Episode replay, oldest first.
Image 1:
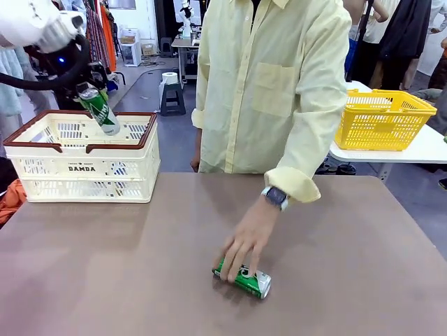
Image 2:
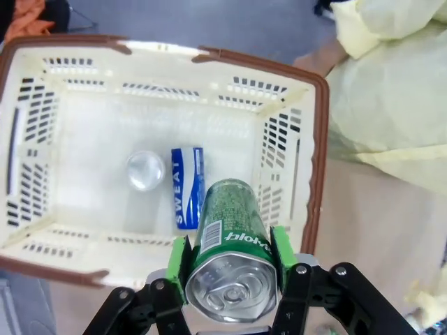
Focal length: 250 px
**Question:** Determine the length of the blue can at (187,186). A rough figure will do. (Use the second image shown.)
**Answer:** About 0.13 m.

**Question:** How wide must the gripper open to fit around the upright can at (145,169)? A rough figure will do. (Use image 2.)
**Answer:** About 0.06 m.

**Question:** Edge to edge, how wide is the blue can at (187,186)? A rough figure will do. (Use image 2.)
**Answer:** About 0.05 m.

